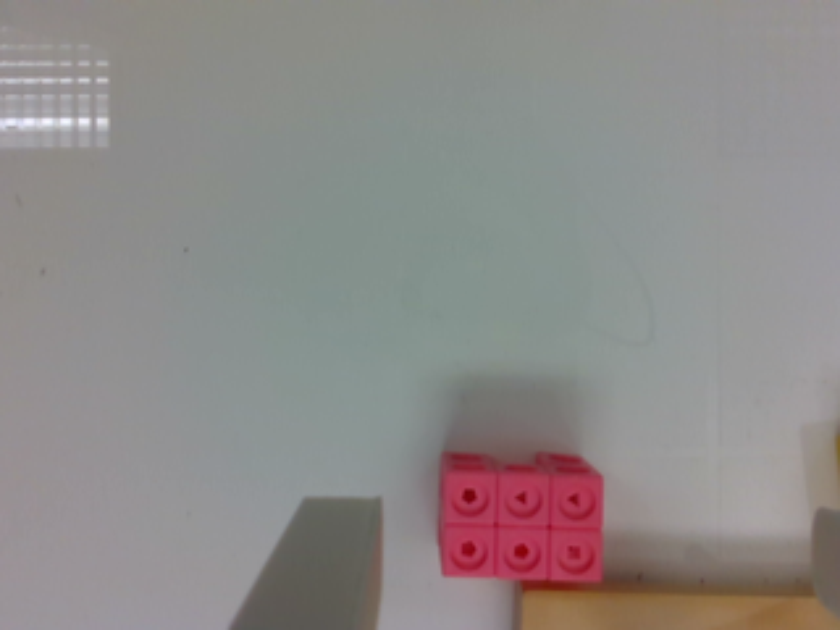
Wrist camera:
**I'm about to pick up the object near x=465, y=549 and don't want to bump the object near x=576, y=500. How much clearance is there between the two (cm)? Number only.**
2.0

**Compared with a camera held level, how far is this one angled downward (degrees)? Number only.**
89

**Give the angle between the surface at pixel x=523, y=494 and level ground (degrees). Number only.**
1

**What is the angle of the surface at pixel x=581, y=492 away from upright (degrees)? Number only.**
80

